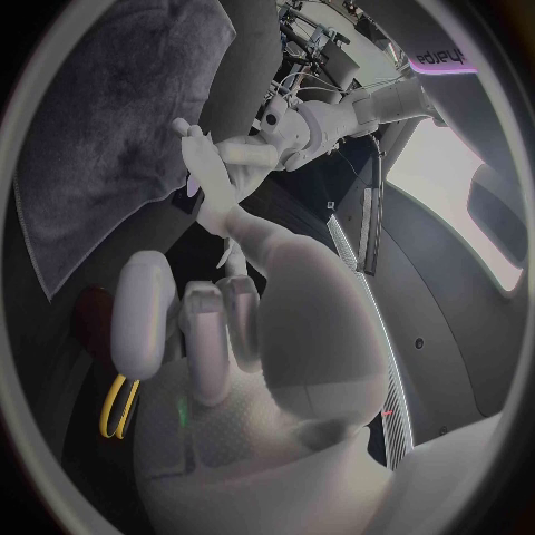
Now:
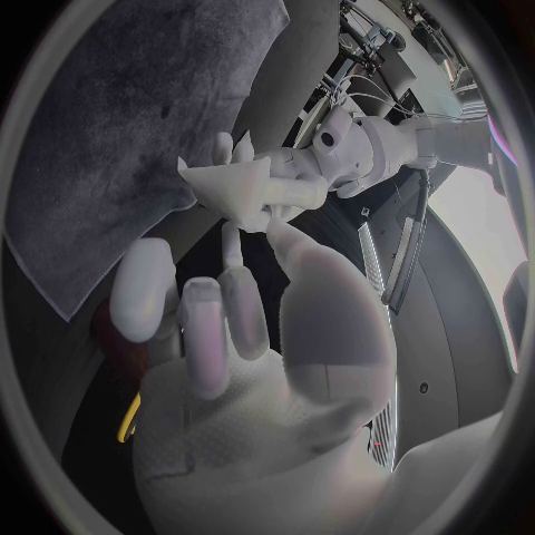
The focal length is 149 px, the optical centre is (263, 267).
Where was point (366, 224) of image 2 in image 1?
[333, 216]
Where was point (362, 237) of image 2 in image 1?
[331, 229]
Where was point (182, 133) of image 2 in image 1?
[156, 126]
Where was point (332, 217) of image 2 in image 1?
[300, 217]
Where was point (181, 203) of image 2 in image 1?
[155, 194]
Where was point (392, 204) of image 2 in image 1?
[355, 191]
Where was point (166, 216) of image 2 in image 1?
[142, 207]
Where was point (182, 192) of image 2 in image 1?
[156, 182]
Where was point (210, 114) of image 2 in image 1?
[177, 113]
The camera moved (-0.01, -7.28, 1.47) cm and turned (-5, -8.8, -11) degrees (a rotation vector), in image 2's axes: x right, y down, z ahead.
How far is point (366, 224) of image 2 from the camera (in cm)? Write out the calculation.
Same point in image 1: (333, 216)
Lens distortion: too large to triangulate
Depth by eye ≈ 235.4 cm
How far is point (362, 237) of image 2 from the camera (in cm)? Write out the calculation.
Same point in image 1: (331, 229)
Lens distortion: too large to triangulate
Depth by eye ≈ 228.5 cm
